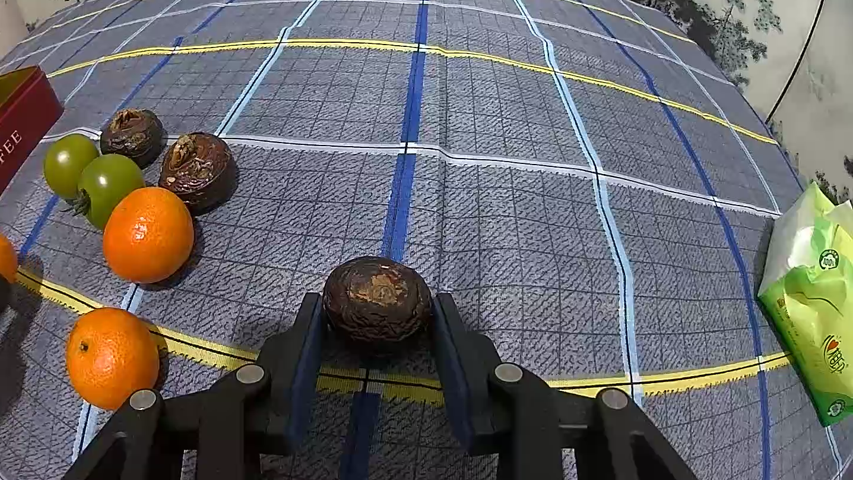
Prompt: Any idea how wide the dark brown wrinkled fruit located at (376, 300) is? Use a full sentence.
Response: The width across the dark brown wrinkled fruit located at (376, 300) works out to 31 mm.

